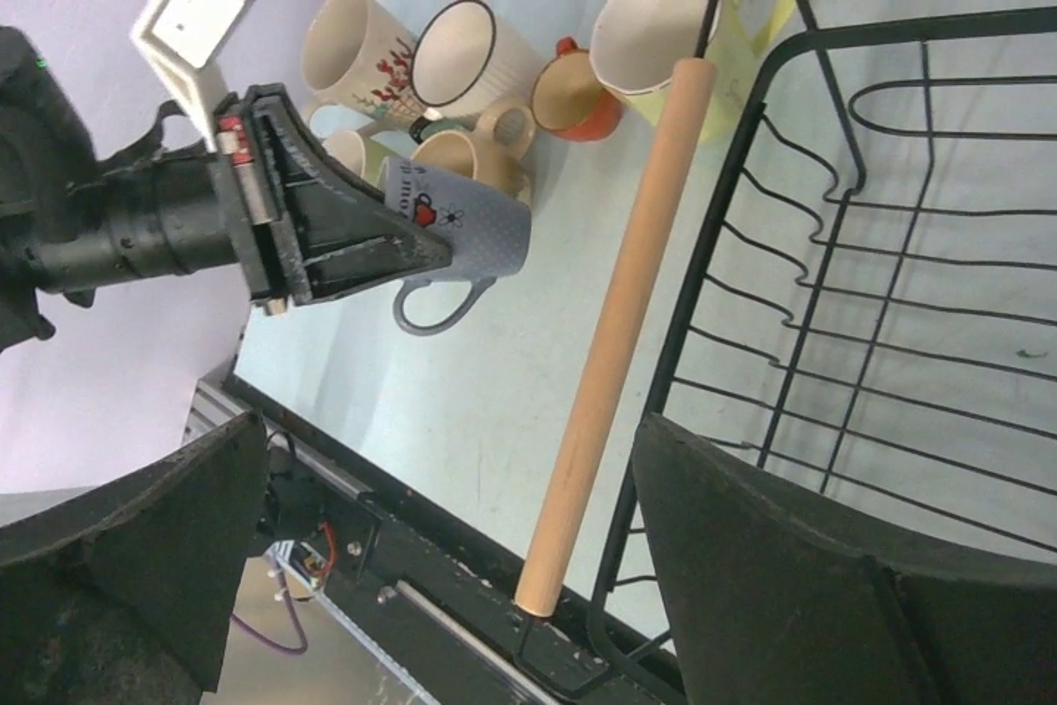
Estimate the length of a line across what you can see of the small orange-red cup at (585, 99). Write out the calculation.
Physical span ≈ 7.2 cm
Edges: (540, 73), (619, 119)
Apparent span = √((619 - 540)² + (119 - 73)²) = 91 px
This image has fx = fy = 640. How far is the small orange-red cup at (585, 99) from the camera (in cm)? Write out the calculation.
Depth = focal length × physical span / apparent span = 640 × 7.2 / 91 = 50.6 cm
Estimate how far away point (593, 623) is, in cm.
30.6
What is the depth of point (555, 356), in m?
0.520
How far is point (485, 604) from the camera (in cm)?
53.1
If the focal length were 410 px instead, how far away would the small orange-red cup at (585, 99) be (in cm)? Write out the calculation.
Depth = focal length × physical span / apparent span = 410 × 7.2 / 91 = 32.4 cm
